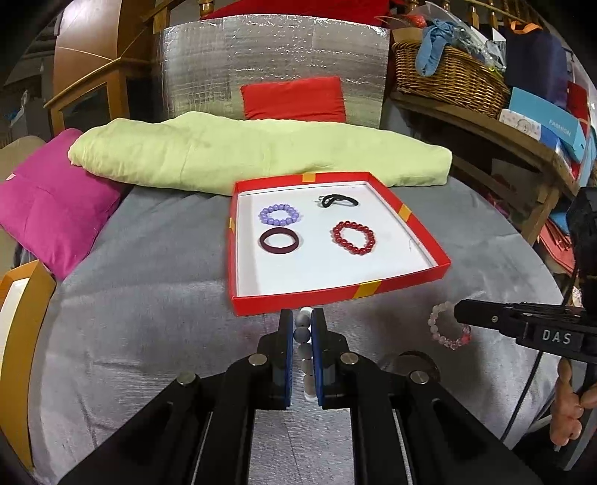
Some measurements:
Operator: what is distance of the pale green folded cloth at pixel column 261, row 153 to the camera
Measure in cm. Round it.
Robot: Approx. 40 cm
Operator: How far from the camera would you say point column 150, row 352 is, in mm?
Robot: Approx. 181 mm
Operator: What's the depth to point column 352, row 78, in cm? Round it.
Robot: Approx. 75 cm
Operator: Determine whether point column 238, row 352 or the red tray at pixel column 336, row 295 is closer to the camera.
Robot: Point column 238, row 352
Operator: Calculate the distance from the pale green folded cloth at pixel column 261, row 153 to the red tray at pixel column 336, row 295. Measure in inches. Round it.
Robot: Approx. 12 in
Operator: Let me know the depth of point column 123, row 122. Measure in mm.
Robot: Approx. 330 mm
